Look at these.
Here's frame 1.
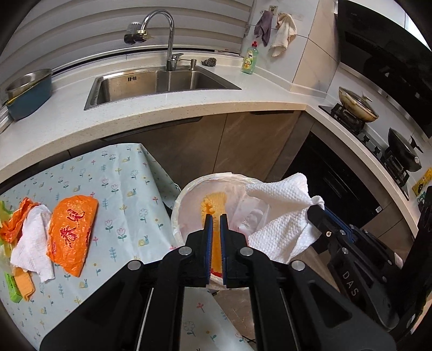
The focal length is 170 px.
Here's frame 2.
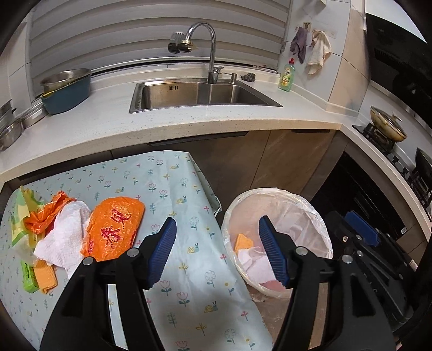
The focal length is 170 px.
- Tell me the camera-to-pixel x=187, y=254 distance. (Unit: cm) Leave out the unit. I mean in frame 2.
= 23.3
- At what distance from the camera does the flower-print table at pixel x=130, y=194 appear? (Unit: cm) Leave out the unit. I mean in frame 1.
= 27.8
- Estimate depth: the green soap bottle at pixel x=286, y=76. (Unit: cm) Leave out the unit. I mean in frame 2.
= 81.1
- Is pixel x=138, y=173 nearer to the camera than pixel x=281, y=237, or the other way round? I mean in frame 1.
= pixel x=281, y=237
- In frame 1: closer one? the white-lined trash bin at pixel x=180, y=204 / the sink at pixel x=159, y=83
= white-lined trash bin
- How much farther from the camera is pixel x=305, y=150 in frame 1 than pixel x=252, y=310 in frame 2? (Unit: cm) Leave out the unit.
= 67.0
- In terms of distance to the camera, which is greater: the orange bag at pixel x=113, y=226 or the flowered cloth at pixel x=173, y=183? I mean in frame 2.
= flowered cloth
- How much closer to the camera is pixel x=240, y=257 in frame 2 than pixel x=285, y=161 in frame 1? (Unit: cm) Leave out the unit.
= 58.7
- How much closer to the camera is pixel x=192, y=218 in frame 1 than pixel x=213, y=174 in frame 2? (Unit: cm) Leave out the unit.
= 19.0
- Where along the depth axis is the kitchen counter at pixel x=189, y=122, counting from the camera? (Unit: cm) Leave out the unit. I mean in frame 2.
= 39.8
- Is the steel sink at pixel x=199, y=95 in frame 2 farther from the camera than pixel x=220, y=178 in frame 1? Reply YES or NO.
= YES
